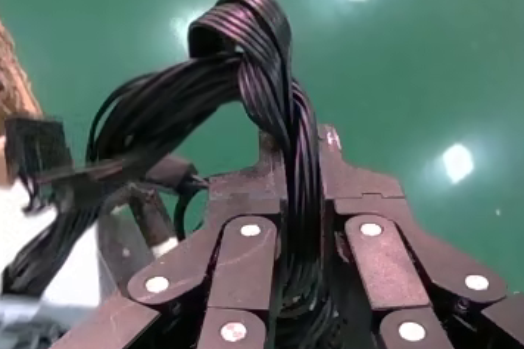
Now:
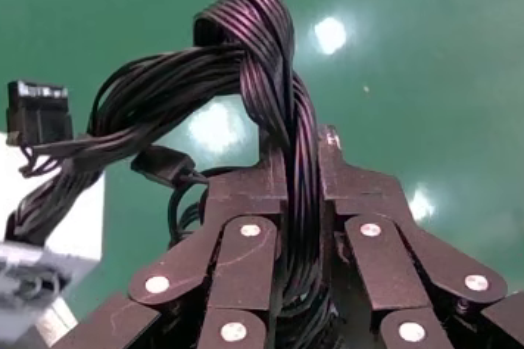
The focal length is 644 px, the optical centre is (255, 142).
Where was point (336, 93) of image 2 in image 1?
[463, 216]
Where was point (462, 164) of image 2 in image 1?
out of view
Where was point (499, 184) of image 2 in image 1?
out of view
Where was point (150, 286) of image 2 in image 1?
on the gripper
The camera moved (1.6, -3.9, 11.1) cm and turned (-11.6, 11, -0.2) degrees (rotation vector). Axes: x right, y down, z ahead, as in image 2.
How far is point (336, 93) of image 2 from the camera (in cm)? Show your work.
Same point in image 1: (463, 216)
Lens distortion: small
Corrected for the turn = (463, 216) rotated by (11.6, -11, 0.2) degrees = (332, 85)
Shift in y = 85 - 93 = -8 px, too small to triangulate
Depth by eye ≈ 223.1 cm
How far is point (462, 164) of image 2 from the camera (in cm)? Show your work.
Same point in image 1: out of view, so can't triangulate
Depth by eye ≈ 283.1 cm
